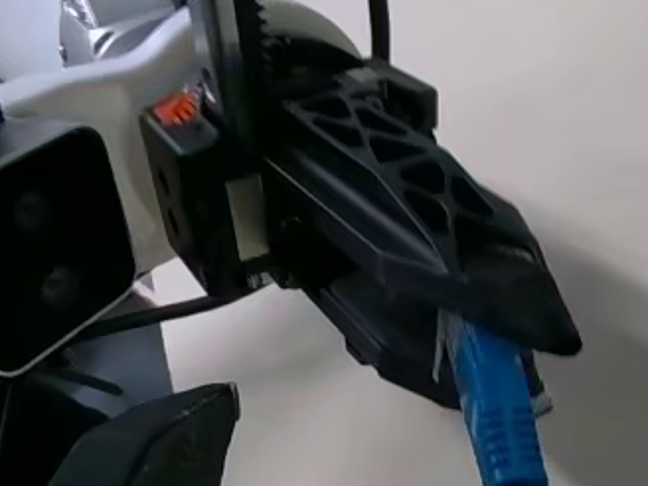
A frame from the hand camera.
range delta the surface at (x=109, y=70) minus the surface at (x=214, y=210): 2.6 cm
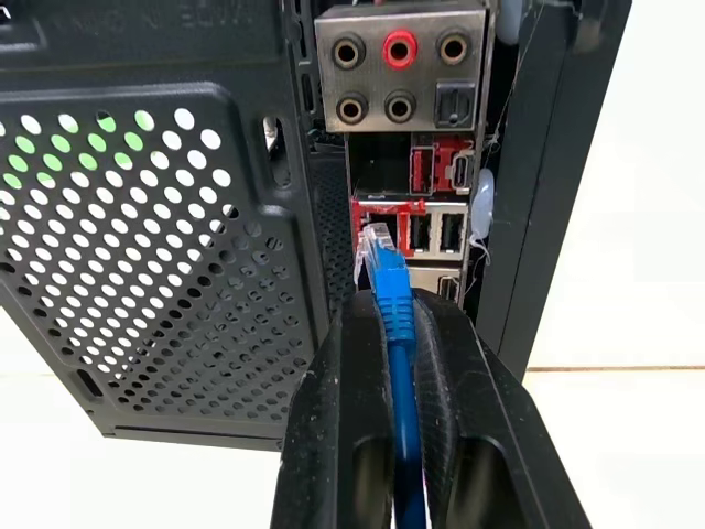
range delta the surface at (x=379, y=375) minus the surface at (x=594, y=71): -3.2 cm
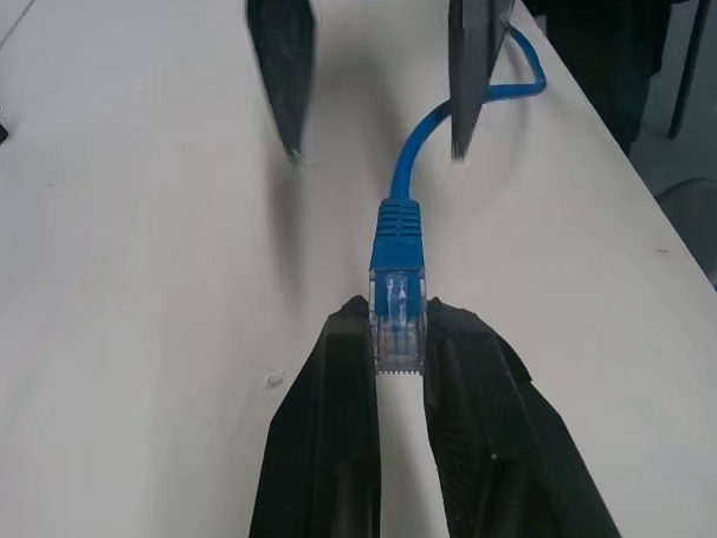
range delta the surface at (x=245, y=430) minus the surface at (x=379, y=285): 6.7 cm
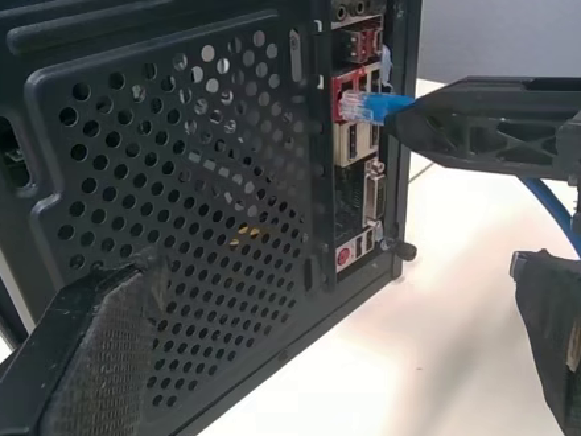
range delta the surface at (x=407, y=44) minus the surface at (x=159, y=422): 3.3 cm
